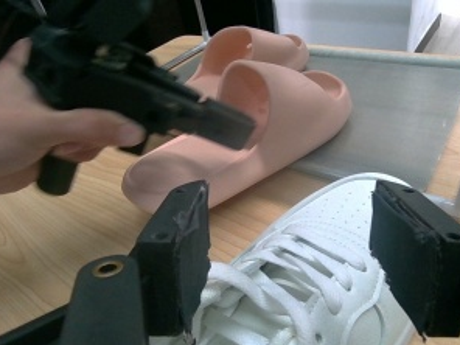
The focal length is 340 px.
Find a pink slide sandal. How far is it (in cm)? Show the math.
Pixel: (241, 42)
Edges: (196, 69), (298, 38)
Size in pixels = sqrt((298 - 196)^2 + (69 - 38)^2) = 107 px
Actual size ≈ 14.2 cm
Distance = focal length * actual size / size in pixels = 340 * 14.2 / 107 = 45.1 cm
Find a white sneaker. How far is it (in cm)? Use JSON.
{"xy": [300, 313], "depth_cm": 12.0}
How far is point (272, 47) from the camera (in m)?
0.406
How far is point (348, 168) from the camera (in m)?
0.311
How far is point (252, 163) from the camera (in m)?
0.288
